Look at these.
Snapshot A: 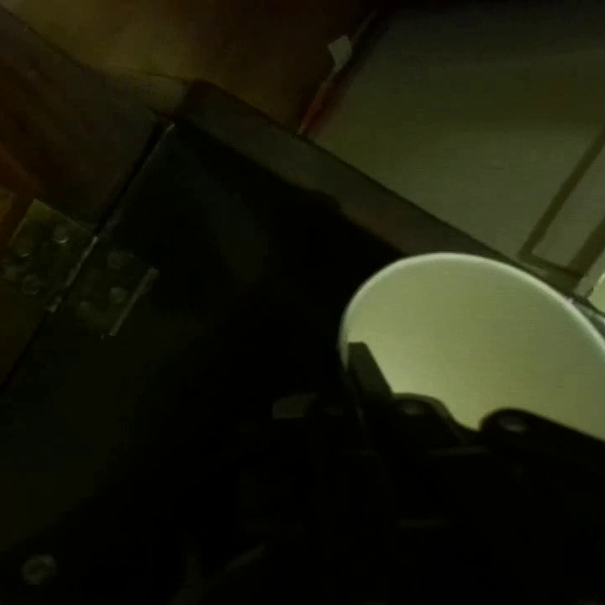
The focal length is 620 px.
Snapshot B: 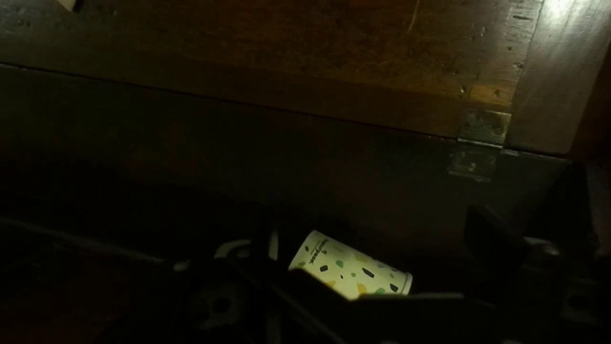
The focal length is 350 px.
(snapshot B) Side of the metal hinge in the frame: right.
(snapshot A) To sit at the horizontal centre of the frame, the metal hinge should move right.
